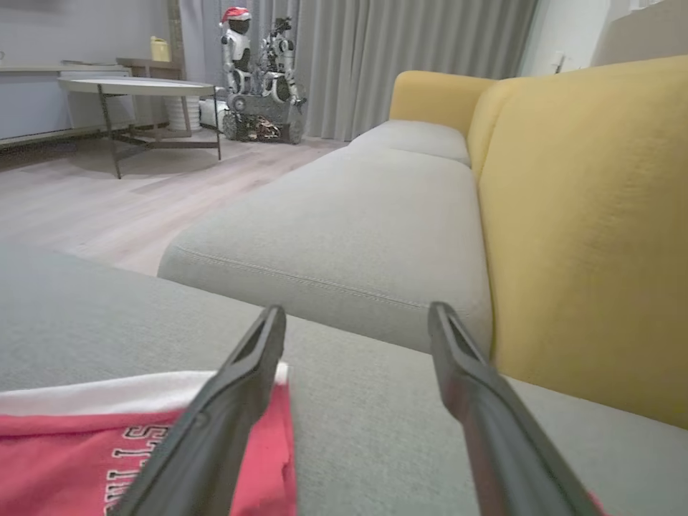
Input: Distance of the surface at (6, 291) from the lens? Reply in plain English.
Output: The range from the camera to the surface at (6, 291) is 36.8 cm.
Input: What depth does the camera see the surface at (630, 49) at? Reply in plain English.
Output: Seen from the camera, the surface at (630, 49) lies at a depth of 108.7 cm.
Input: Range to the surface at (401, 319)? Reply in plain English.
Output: Looking through the camera, the surface at (401, 319) is about 49.9 cm away.
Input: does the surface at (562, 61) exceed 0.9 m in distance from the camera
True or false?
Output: true
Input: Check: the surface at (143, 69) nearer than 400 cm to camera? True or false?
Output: true
